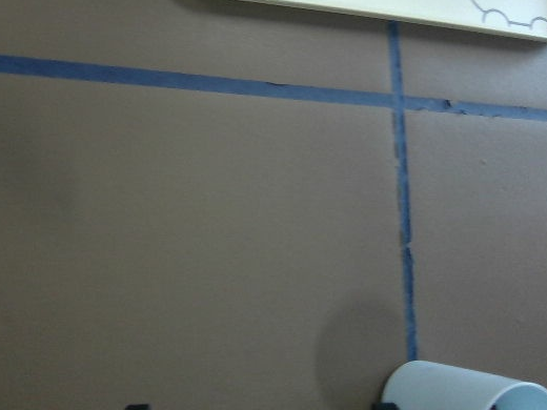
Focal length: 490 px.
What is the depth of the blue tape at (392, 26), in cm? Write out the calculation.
Real size: about 24.3 cm
Opposite edges: (394, 21), (413, 360)
Size in the image = sqrt((413 - 394)^2 + (360 - 21)^2) = 340 px
Distance from the camera = focal length * real size / size in the image = 490 * 24.3 / 340 = 35.0 cm
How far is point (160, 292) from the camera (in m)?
0.282
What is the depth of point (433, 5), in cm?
37.4
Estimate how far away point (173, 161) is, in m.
0.292
